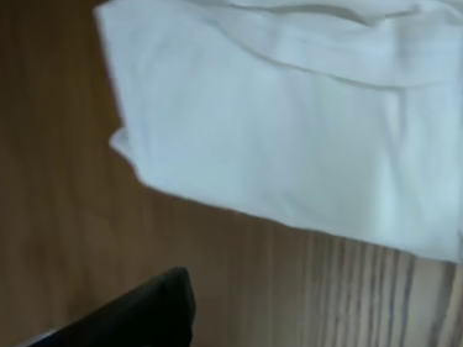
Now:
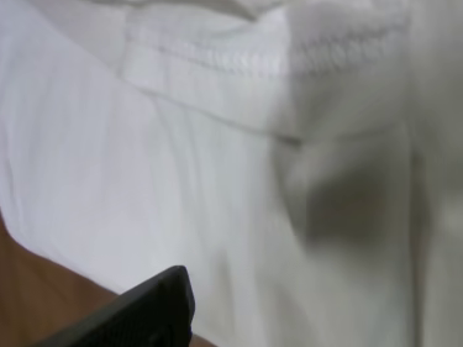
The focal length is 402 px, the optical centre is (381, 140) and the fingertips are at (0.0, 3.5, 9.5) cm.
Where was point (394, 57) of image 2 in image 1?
[459, 47]
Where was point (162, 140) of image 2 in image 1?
[284, 93]
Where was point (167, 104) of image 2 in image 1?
[297, 71]
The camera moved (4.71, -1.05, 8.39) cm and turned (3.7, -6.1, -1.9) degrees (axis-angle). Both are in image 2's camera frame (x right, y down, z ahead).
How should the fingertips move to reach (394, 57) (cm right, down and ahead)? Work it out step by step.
Same point in image 1: (459, 47)
Lens distortion: small
Corrected for the turn = (459, 47) rotated by (-3.7, 6.1, 1.9) degrees = (506, 75)
Shift in x = 506 − 394 = 112 px
Pixels from centre = 506 − 381 = 125 px
Depth = (focal length × move right − pixels from centre × move ahead) ÷ shift = (402 × 4.71 − 125 × 8.39) ÷ 112 = (1893.42 − 1048.75) ÷ 112 = 844.67 ÷ 112 = 7.5 cm
Right of the camera = (x − centre x) × depth ÷ focal length = (394 − 381) × 7.5 ÷ 402 = 0.2 cm
Down from the camera = (y − centre y) × depth ÷ focal length = (57 − 140) × 7.5 ÷ 402 = -1.5 cm
Offset = (right, down, depth) − fingertips = (0.2, -1.5, 7.5) − (0.0, 3.5, 9.5) = (0.2, -5.0, -2.0) cm
Between the fingers? no
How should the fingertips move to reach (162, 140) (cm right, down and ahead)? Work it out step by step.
Same point in image 1: (284, 93)
Lens distortion: small
Corrected for the turn = (284, 93) rotated by (-3.7, 6.1, 1.9) degrees = (330, 117)
Shift in x = 330 − 162 = 168 px
Pixels from centre = 330 − 381 = -51 px
Depth = (focal length × move right − pixels from centre × move ahead) ÷ shift = (402 × 4.71 − (-51) × 8.39) ÷ 168 = (1893.42 − (-427.89)) ÷ 168 = 2321.31 ÷ 168 = 13.8 cm
Right of the camera = (x − centre x) × depth ÷ focal length = (162 − 381) × 13.8 ÷ 402 = -7.5 cm
Down from the camera = (y − centre y) × depth ÷ focal length = (140 − 140) × 13.8 ÷ 402 = 0.0 cm
Offset = (right, down, depth) − fingertips = (-7.5, 0.0, 13.8) − (0.0, 3.5, 9.5) = (-7.5, -3.5, 4.3) cm
Between the fingers? no
